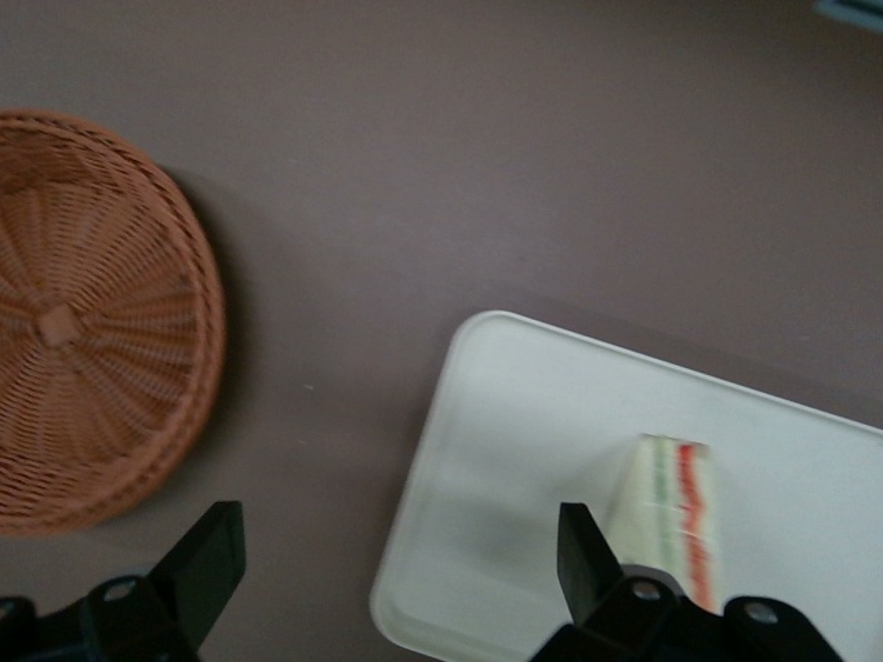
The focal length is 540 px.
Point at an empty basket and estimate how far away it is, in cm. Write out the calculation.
Location: (83, 319)
Edge pixels: (113, 135), (113, 516)
Apparent size = 516 - 135 = 381 px
Physical size ≈ 26.0 cm
Distance from the camera = focal length * physical size / apparent size = 540 * 26.0 / 381 = 36.9 cm
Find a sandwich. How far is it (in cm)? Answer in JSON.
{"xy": [668, 519], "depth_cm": 33.5}
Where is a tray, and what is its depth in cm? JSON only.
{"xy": [552, 429], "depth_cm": 39.9}
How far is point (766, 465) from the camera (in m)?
0.39
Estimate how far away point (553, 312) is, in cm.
39.9
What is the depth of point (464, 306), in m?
0.40
